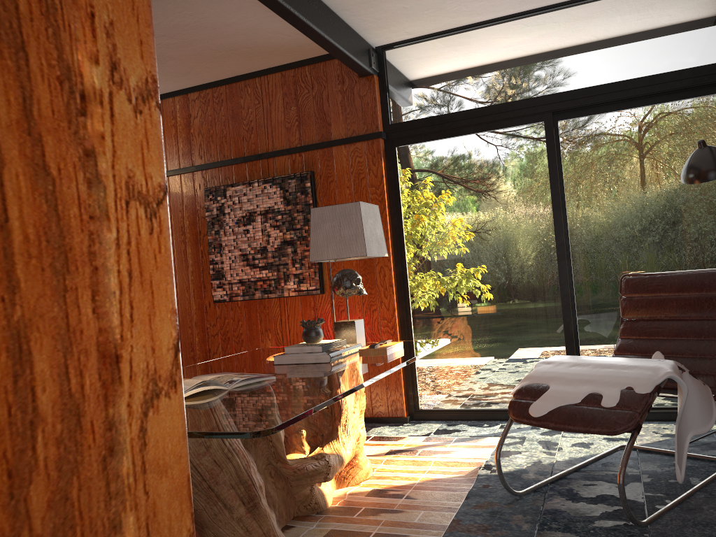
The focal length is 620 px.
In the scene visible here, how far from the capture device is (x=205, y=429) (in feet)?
5.08

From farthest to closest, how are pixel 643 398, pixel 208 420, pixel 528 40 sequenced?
pixel 528 40 → pixel 643 398 → pixel 208 420

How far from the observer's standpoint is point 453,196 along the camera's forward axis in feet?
13.5

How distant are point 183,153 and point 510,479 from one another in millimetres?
3400

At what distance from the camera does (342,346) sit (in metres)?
2.91

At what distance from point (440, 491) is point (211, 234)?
8.82 ft

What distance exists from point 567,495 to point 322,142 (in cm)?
277

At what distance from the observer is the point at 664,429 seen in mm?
3460

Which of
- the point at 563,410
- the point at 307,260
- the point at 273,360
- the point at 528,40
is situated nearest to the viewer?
the point at 563,410

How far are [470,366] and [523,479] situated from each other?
1.27 meters

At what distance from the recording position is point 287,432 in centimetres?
286

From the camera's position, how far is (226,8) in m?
3.51

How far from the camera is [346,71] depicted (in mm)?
4296

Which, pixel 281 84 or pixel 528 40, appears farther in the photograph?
pixel 281 84

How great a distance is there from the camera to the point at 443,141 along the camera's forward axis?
4126 millimetres

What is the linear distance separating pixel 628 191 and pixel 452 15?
153 cm

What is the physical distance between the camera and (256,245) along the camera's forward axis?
4.50 metres

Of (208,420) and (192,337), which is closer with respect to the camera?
(208,420)

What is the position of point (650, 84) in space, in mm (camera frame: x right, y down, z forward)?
(1715, -1080, 3633)

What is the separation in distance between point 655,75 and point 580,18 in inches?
22.7

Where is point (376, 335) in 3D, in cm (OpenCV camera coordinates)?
(13, 46, 424)

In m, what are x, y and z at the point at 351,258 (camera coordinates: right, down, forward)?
(-0.04, -0.06, 3.40)

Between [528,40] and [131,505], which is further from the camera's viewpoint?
[528,40]
